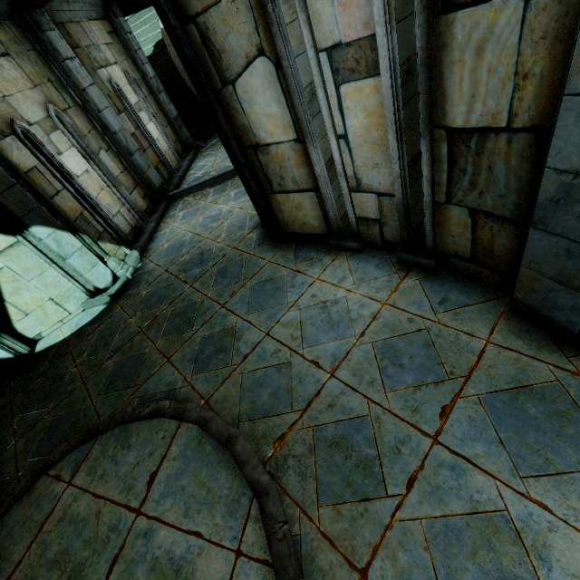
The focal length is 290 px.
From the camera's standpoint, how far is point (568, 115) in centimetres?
142

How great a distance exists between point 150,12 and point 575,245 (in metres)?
16.4

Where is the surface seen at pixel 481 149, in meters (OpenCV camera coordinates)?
(1.33, -0.98, 2.01)

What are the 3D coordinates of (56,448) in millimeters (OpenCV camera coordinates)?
(-2617, 1773, 3252)

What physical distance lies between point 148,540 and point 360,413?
6.37ft

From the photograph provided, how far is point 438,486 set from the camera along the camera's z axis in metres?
1.89

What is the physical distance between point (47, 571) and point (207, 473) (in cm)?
149

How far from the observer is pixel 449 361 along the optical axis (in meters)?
2.39

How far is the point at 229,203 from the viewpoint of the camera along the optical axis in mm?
6180

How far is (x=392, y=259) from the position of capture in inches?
134

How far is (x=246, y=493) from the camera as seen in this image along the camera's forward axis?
226cm

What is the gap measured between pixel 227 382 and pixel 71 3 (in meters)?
8.84

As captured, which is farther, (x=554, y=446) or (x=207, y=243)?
(x=207, y=243)

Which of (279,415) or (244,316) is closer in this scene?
(279,415)

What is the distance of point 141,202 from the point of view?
6832 mm

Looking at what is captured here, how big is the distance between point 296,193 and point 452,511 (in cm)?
329

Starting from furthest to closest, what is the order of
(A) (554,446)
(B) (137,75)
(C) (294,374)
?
(B) (137,75) → (C) (294,374) → (A) (554,446)

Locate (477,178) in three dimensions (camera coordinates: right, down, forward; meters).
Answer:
(1.40, -0.84, 2.16)

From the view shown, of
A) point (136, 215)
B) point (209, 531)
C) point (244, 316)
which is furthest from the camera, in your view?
point (136, 215)

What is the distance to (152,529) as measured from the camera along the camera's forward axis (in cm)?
232

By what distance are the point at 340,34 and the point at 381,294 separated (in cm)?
225

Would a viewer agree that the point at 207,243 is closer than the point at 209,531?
No

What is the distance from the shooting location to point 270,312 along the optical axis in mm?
3520
